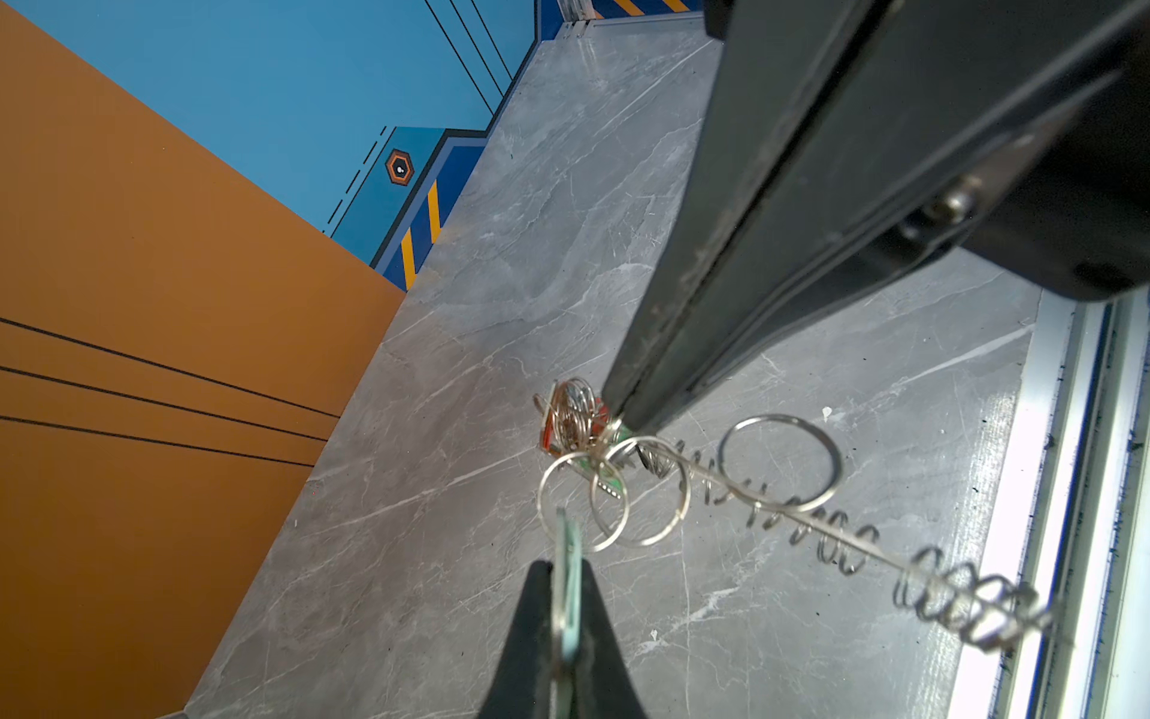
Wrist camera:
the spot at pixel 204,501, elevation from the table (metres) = 0.112
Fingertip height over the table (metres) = 0.335
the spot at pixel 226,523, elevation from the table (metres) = 0.073
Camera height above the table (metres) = 0.434
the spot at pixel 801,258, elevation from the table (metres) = 0.377
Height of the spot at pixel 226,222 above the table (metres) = 0.238
